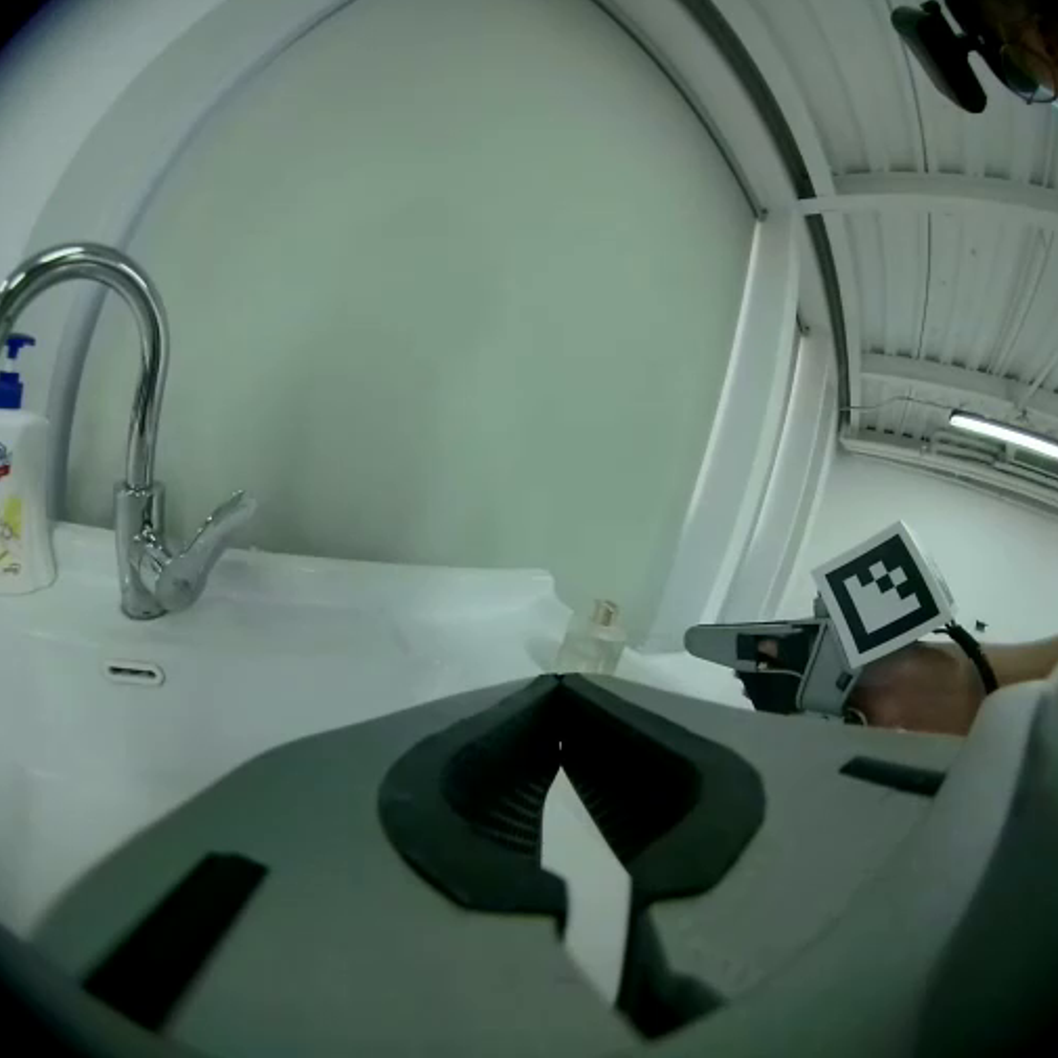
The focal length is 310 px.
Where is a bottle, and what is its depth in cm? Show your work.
Pixel: (593, 644)
Opposite edges: (568, 631), (621, 649)
Apparent size = sqrt((621 - 568)^2 + (649 - 631)^2) = 56 px
True size ≈ 6.2 cm
Depth = focal length * true size / apparent size = 310 * 6.2 / 56 = 34.3 cm
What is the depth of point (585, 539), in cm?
82.4
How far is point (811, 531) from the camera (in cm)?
293.9
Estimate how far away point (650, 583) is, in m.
1.154
